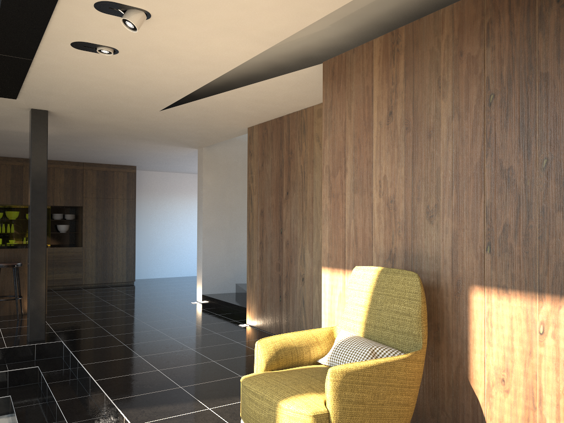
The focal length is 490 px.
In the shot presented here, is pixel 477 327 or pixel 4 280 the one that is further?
pixel 4 280

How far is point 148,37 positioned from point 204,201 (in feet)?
16.7

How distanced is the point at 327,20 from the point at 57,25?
201 centimetres

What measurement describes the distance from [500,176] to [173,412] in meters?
2.70

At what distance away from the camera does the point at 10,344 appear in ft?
18.0

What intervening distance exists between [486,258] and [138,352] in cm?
384

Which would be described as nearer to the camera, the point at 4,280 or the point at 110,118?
the point at 110,118

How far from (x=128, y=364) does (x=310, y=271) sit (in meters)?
2.12

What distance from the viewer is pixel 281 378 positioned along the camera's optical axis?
106 inches

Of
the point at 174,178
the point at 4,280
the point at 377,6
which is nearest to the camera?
the point at 377,6

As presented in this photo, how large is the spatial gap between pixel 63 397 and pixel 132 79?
2.93m

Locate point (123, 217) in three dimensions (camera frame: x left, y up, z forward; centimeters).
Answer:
(357, 1, 1102)

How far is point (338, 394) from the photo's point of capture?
2361 millimetres

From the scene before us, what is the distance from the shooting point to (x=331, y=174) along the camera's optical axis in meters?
3.87

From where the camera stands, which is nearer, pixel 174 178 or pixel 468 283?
pixel 468 283

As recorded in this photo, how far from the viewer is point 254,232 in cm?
652

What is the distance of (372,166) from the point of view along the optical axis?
3.49 meters

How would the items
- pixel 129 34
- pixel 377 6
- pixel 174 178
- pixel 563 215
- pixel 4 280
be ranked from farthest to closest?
pixel 174 178
pixel 4 280
pixel 377 6
pixel 129 34
pixel 563 215

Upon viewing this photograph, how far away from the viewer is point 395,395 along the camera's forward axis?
2.53m

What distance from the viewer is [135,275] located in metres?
11.2

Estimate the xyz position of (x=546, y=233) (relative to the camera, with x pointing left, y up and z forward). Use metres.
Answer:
(-1.32, -0.08, 2.44)

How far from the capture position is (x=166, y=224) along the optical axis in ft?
40.9

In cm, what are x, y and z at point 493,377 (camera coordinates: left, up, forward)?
(-116, -87, 267)
